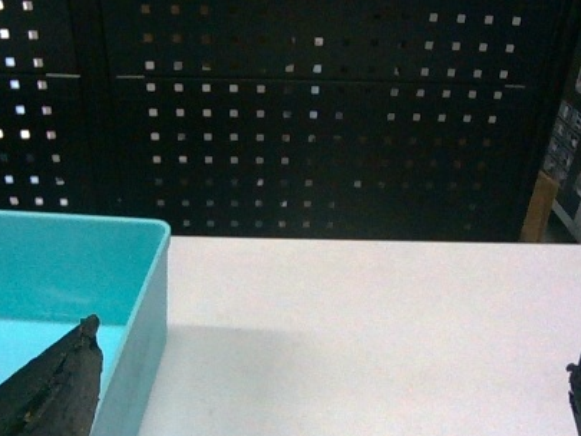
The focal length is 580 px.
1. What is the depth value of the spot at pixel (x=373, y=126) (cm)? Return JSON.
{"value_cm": 81.6}
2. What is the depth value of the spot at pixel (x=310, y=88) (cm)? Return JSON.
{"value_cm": 78.1}
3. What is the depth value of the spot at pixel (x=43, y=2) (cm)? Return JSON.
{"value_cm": 70.9}
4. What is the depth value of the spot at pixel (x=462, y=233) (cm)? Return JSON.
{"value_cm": 91.3}
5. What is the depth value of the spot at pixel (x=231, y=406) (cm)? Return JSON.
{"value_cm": 40.4}
